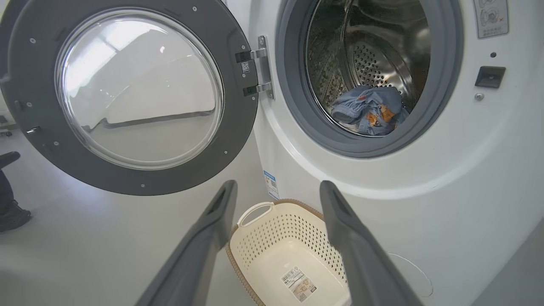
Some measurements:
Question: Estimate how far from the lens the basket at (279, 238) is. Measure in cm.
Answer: I'd estimate 56.2cm.

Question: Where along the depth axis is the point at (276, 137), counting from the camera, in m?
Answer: Around 0.521m.

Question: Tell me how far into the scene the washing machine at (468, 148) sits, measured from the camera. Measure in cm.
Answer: Estimated at 23.4cm.

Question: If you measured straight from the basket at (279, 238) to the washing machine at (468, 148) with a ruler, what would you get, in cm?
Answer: Best guess: 45.7cm.

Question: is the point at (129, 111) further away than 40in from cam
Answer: No.

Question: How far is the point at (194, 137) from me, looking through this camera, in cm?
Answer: Depth: 44.8cm.

